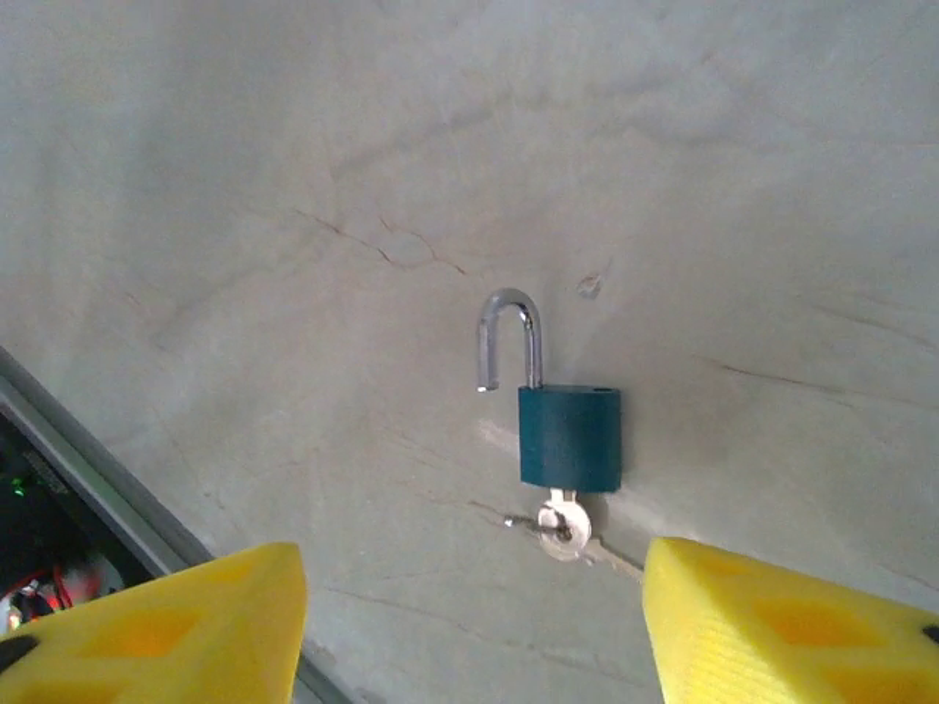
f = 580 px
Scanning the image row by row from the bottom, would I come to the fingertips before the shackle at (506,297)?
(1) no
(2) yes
(2) yes
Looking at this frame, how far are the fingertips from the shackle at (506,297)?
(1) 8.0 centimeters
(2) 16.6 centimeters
(1) 8.0 centimeters
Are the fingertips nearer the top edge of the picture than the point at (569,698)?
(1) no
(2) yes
(2) yes
